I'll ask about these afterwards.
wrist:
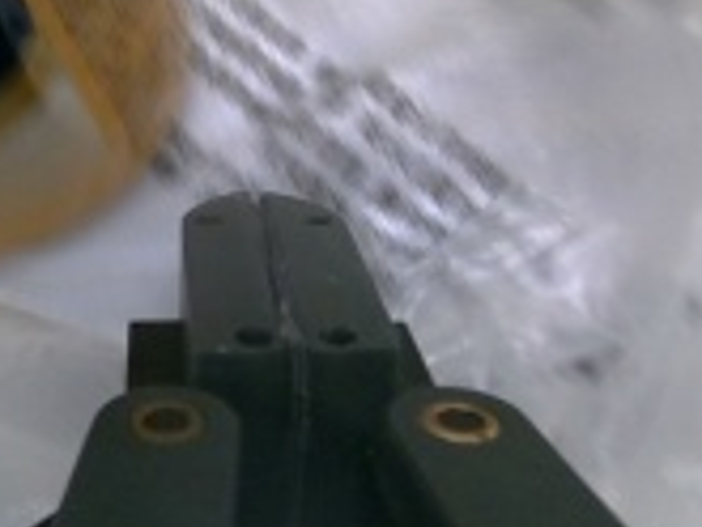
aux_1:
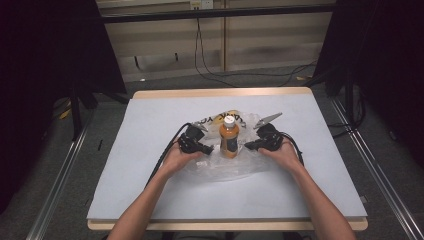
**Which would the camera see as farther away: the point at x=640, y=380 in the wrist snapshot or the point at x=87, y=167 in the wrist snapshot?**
The point at x=640, y=380 in the wrist snapshot is farther.

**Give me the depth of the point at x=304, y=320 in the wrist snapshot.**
Depth: 80 millimetres.

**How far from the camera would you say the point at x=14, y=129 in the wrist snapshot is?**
It's roughly 95 millimetres from the lens.

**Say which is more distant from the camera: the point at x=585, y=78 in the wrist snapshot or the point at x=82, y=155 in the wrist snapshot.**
The point at x=585, y=78 in the wrist snapshot, by depth.

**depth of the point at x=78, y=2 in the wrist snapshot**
92 millimetres from the camera.

